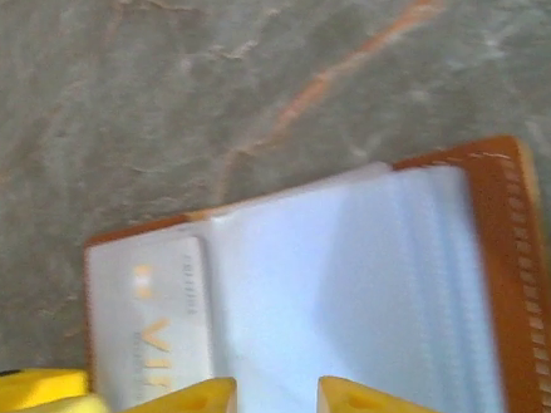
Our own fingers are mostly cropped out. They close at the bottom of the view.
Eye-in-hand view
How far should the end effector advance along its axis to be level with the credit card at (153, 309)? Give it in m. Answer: 0.060 metres forward.
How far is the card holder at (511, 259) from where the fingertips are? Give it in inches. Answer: Around 2.1 inches to the card holder at (511, 259).
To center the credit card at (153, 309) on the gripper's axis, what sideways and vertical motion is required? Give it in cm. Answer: Shift 4.0 centimetres to the left and 2.3 centimetres down.
